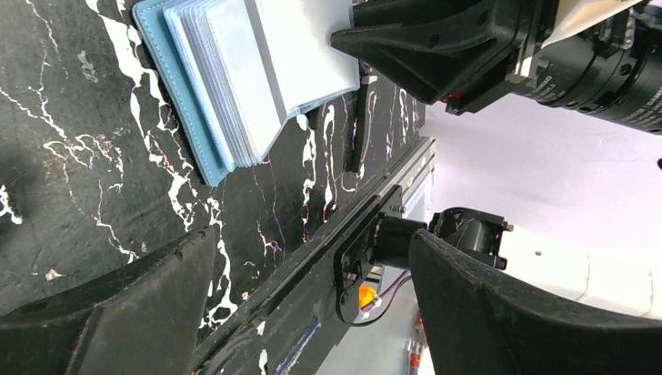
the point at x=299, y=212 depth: 34.0cm
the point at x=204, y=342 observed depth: 25.2cm
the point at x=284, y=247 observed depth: 32.4cm
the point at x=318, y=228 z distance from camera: 37.7cm
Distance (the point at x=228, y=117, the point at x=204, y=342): 14.7cm
